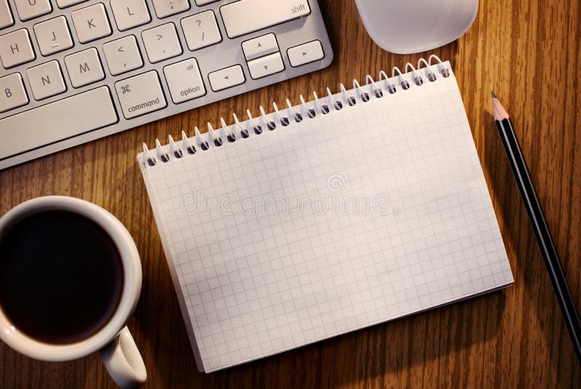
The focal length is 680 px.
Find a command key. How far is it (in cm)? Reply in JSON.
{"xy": [140, 94], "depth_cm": 31.5}
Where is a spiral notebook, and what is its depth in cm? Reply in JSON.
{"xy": [326, 216], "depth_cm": 31.5}
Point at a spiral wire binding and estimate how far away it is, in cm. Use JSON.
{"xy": [293, 113], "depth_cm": 31.6}
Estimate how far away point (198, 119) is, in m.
0.323
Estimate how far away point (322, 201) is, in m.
0.315
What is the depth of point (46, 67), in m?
0.313
